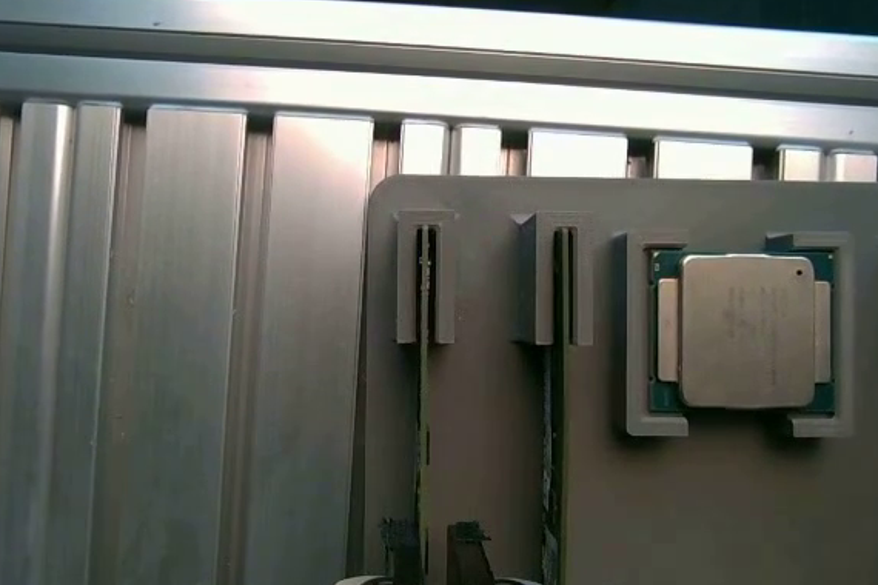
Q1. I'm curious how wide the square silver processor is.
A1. Roughly 38 mm.

